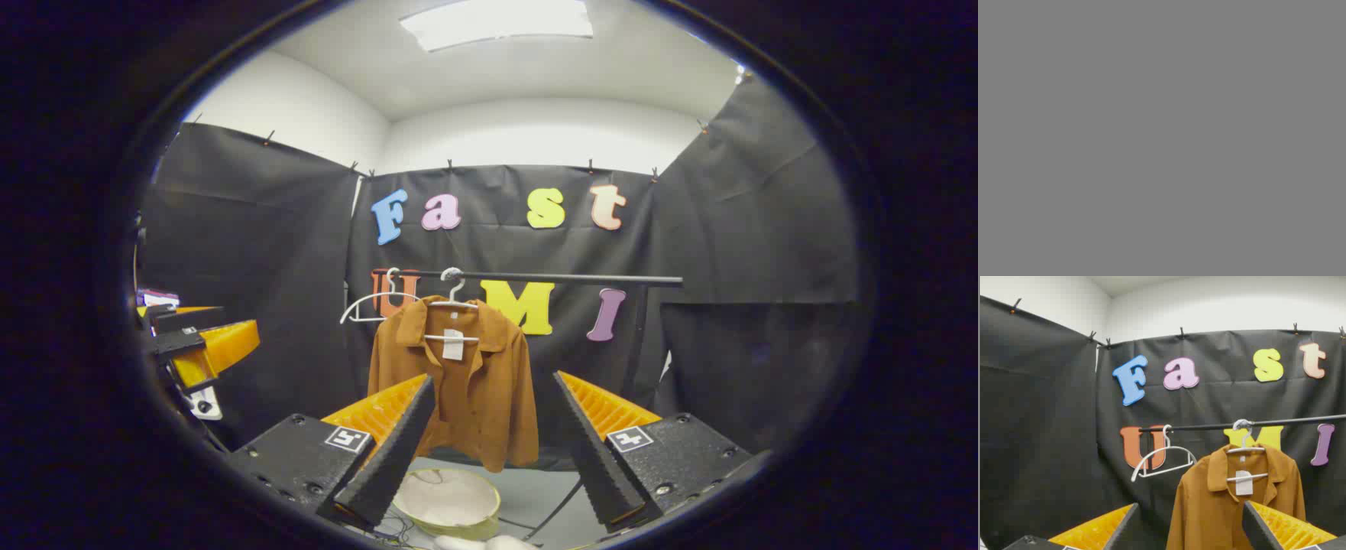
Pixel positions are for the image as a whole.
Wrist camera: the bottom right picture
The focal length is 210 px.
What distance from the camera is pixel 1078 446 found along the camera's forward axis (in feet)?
3.529

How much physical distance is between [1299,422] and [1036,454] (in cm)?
106.7

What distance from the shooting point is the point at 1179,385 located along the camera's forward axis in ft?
3.791

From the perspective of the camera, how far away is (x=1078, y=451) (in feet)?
3.491

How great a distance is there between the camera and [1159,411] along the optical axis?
1167 mm

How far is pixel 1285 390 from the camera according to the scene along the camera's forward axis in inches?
38.99

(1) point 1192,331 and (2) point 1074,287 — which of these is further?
(2) point 1074,287

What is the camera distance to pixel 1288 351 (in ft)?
3.297

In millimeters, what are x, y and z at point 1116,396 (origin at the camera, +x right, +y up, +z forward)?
(-289, 114, 1241)

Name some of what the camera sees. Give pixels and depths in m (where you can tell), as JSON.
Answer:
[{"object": "empty white hanger", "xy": [1162, 457]}, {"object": "brown shirt", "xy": [1227, 515], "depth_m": 0.483}, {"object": "black rail", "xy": [1298, 421], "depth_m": 0.414}]

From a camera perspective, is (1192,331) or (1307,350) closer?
(1307,350)

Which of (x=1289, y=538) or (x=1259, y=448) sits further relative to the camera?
(x=1259, y=448)

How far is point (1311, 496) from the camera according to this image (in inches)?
33.07

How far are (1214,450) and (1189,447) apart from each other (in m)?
0.141

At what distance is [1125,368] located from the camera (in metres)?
1.244

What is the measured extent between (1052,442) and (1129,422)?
18.40 inches

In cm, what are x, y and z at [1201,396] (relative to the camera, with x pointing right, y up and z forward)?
(21.1, 10.4, 112.5)

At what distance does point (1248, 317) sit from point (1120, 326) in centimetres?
118.6
